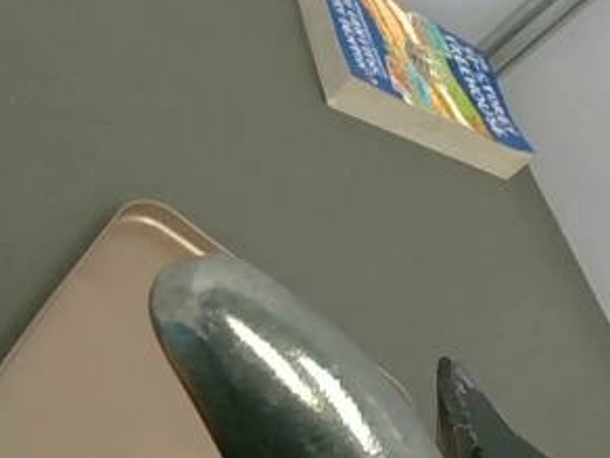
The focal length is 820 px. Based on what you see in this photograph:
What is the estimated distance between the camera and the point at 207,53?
0.507 metres

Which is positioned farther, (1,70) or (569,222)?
(569,222)

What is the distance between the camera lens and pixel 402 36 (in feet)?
2.079

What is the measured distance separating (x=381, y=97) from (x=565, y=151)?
25.4cm

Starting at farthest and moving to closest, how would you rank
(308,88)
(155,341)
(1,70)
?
1. (308,88)
2. (1,70)
3. (155,341)

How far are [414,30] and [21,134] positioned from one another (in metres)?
0.365

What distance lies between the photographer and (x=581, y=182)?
721 mm

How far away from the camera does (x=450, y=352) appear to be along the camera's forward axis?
1.615ft

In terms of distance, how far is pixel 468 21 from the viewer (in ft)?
2.462

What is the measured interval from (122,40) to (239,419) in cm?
42.4

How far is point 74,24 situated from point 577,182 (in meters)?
0.466

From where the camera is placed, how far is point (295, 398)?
65 millimetres

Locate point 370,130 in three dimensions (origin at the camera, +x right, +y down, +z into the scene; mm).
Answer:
(47, -68, 577)

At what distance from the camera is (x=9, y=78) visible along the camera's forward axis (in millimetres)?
397

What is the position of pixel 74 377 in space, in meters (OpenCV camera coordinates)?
(-0.090, 0.059, 0.329)

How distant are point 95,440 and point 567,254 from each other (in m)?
0.469

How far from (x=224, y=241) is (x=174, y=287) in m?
0.359

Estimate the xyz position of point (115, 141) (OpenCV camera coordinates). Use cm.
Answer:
(-9.2, -4.3, 41.7)

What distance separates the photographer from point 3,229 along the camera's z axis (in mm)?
348

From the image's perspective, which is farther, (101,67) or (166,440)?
(101,67)

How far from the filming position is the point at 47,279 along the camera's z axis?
0.348 meters

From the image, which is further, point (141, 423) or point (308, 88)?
point (308, 88)

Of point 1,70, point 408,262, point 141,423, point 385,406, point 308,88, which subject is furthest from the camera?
point 308,88
